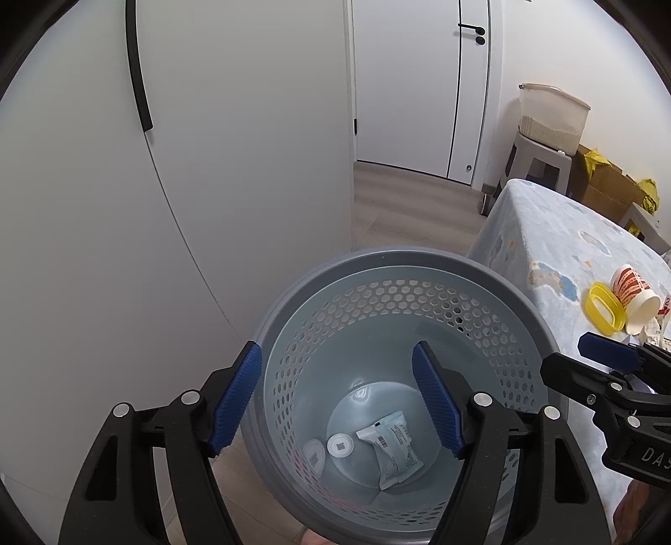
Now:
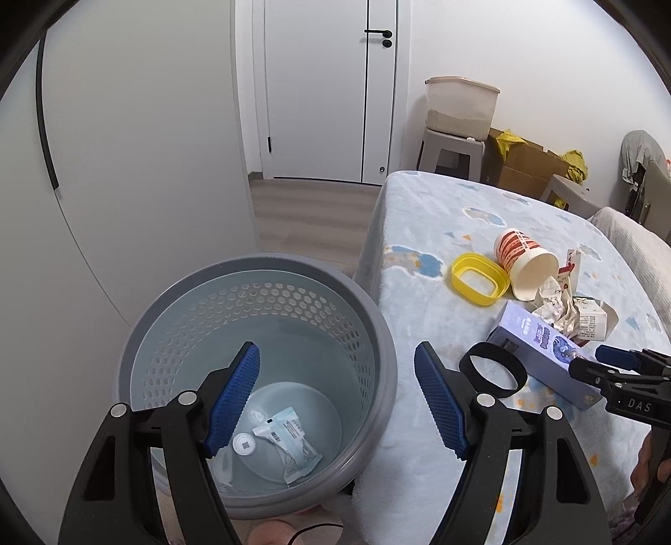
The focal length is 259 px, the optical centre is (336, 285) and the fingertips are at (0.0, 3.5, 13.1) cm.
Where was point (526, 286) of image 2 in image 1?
[637, 323]
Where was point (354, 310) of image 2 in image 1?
[524, 326]
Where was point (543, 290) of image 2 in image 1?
[648, 328]
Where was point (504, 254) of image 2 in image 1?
[623, 289]
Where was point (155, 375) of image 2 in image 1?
[287, 364]
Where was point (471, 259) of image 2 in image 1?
[598, 288]
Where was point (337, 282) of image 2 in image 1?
[511, 294]
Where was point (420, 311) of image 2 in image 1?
[569, 334]
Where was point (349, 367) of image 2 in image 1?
[489, 380]
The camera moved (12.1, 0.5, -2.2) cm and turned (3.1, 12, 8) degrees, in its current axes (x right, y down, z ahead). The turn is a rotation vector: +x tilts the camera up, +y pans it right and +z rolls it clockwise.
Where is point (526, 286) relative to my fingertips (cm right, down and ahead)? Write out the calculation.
Same point in image 1: (637, 323)
Lens distortion: too large to triangulate
Depth by eye ~ 25.0 cm
Right of the camera ~ 22.9 cm
Down from the camera ~ 0.1 cm
From the fingertips = (right, down, depth) - fingertips = (22.9, 0.1, 25.0) - (0.0, 3.5, 13.1) = (22.9, -3.4, 11.9) cm
Between the fingers? no
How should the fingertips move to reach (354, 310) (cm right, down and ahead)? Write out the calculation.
Same point in image 1: (524, 326)
Lens distortion: too large to triangulate
Depth by eye ~ 24.4 cm
Right of the camera = (x - centre x) * depth / focal length = (354 - 336) * 24.4 / 259 = 1.7 cm
Down from the camera = (y - centre y) * depth / focal length = (310 - 285) * 24.4 / 259 = 2.4 cm
From the fingertips = (right, down, depth) - fingertips = (1.7, 2.4, 24.4) - (0.0, 3.5, 13.1) = (1.7, -1.1, 11.3) cm
Between the fingers? no
